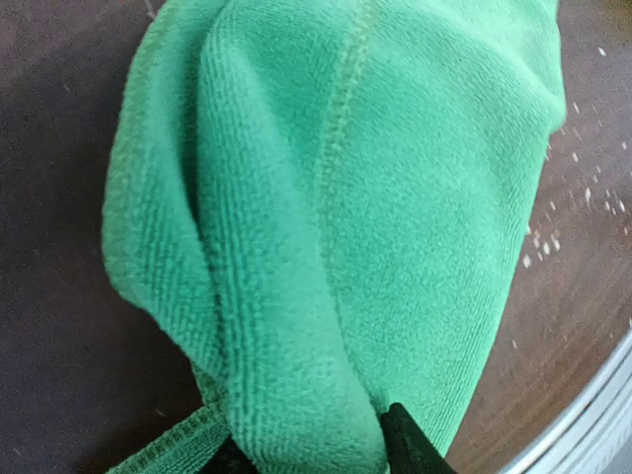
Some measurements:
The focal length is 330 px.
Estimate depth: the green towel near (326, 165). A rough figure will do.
9 centimeters

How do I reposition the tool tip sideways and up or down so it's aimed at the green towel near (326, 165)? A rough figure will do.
left by 0 centimeters and up by 7 centimeters

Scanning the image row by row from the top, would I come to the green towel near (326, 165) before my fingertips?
yes

